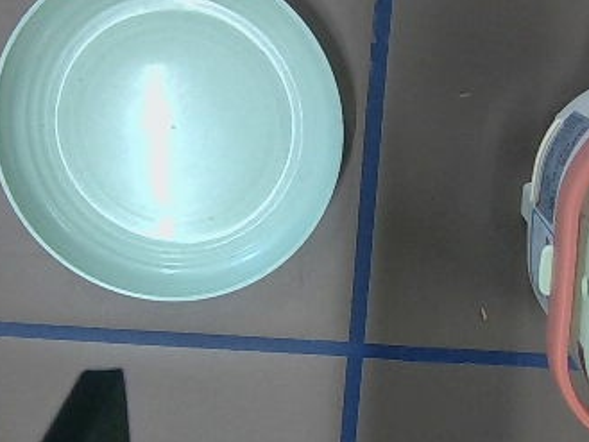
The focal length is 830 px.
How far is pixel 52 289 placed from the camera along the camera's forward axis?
51.6cm

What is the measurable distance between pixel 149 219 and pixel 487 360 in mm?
225

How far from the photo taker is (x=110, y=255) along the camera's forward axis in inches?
19.83

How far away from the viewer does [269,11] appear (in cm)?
46.8

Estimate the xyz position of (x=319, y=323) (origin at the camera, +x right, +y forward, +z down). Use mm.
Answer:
(16, 514, 63)

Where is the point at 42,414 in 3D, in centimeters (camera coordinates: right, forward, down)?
(-16.0, 53.4, 12.2)

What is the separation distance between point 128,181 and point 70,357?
4.70 inches

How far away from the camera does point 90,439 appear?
0.12 m

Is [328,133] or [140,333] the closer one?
[328,133]

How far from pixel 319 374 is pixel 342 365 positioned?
0.02m

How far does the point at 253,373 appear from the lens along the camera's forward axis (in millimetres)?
523

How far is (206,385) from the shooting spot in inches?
20.69

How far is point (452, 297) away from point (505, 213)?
0.06 m

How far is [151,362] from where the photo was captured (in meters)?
0.52

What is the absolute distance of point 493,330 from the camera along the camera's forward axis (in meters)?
0.51

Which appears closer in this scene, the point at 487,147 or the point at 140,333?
the point at 487,147

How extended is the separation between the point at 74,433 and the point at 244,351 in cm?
40.0

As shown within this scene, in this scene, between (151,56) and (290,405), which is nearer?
(151,56)

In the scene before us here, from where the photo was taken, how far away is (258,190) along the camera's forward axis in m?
0.49

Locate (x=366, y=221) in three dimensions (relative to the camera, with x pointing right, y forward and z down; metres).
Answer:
(0.043, 0.499, 0.000)

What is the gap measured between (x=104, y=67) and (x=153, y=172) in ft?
0.22
